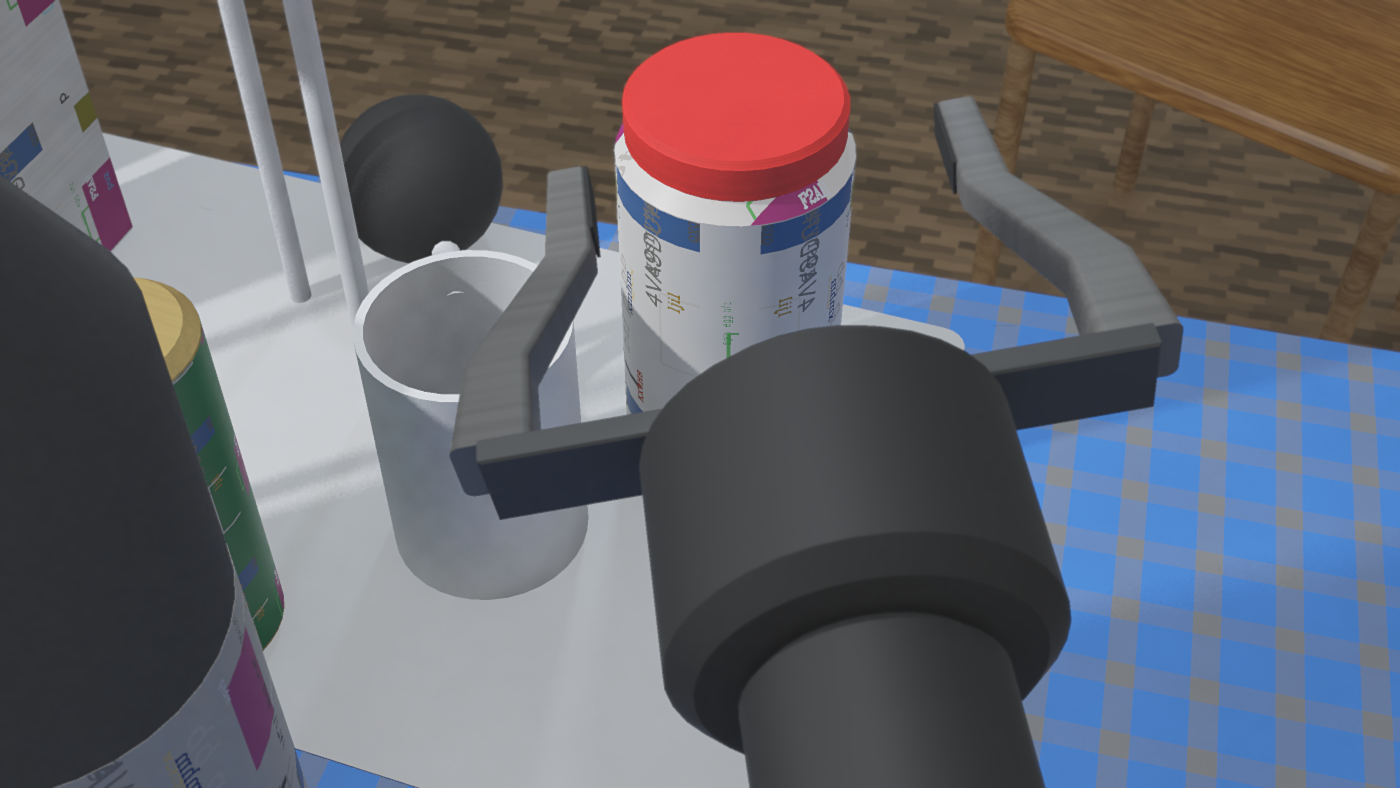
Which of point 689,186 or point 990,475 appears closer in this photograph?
point 990,475

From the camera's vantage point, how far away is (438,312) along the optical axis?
534 millimetres

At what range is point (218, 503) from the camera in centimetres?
47.5

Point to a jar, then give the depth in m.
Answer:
(728, 204), 0.474 m

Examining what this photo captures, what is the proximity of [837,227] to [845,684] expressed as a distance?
264 millimetres

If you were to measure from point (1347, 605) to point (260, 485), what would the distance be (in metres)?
0.377

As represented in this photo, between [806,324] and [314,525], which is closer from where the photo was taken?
[806,324]

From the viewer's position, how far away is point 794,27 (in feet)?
7.848

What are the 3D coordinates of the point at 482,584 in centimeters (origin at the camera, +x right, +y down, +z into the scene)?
(-7.2, 6.3, 54.0)

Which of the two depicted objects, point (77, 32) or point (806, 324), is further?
point (77, 32)

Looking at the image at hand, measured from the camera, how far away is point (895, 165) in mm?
2169

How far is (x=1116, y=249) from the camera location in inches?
12.78

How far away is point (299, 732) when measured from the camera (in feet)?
1.675

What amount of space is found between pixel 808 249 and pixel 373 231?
21.0 centimetres

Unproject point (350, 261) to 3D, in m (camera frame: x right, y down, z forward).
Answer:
(-0.118, -0.045, 0.552)

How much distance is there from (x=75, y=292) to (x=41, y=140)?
357 millimetres

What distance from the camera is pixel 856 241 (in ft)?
6.767

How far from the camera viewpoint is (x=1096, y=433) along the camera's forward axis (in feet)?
1.968
